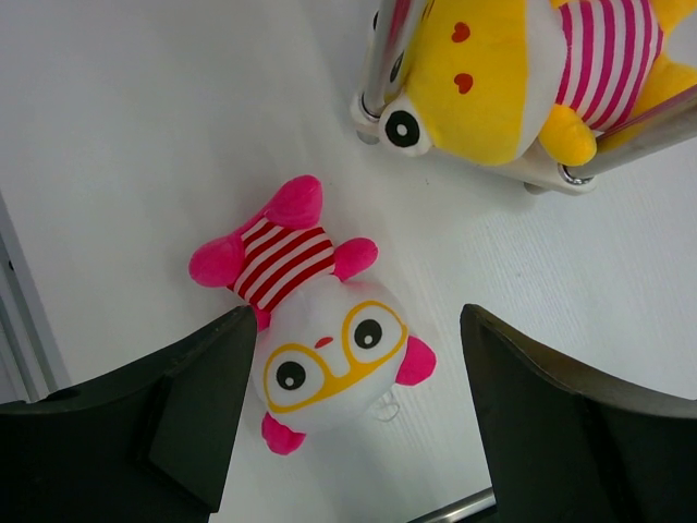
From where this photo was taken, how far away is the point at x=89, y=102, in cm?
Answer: ~36.8 centimetres
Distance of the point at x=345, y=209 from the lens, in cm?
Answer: ~37.6 centimetres
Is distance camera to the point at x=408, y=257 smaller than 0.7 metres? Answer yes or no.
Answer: yes
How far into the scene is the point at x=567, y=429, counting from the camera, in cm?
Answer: ~7.3 centimetres
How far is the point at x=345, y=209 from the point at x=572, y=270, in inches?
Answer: ~8.4 inches
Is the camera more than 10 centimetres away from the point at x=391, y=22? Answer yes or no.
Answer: yes
